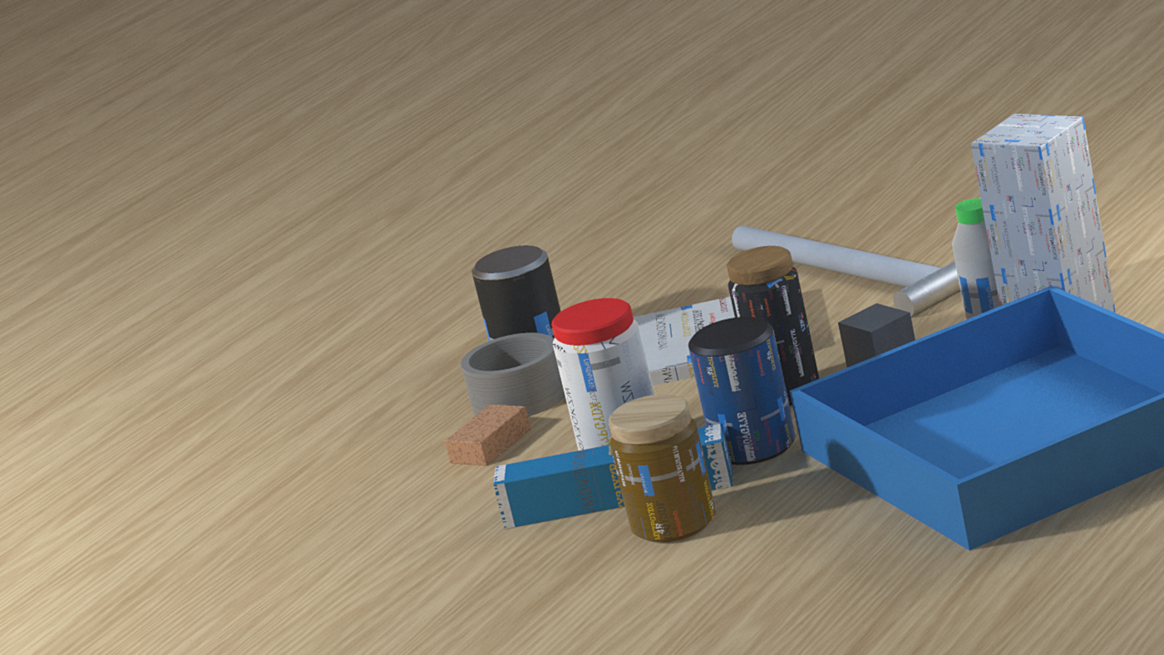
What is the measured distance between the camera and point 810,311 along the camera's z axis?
2.87 metres

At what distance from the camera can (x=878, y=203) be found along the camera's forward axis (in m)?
3.10

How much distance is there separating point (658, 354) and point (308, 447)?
13.44 inches

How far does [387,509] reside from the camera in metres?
2.66

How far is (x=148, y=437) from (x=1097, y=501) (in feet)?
3.30

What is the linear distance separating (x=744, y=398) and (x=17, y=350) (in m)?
1.03

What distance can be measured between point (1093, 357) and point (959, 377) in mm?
117

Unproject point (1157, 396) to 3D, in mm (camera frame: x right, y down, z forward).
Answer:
(458, 55, 2396)

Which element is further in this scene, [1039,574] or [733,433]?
[733,433]

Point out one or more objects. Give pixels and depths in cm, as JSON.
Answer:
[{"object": "can", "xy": [516, 292], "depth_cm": 283.7}, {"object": "hammer", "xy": [862, 264], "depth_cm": 290.2}]

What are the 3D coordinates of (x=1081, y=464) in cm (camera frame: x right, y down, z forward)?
(39.4, 10.8, 237.5)

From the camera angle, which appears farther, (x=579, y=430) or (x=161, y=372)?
(x=161, y=372)

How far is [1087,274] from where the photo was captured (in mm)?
2673

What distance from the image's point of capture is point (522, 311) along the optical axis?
2844 mm

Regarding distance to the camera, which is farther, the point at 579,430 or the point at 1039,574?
the point at 579,430

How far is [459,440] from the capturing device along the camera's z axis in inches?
106.64

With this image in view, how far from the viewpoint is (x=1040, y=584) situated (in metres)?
2.27

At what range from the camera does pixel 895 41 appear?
3596 mm
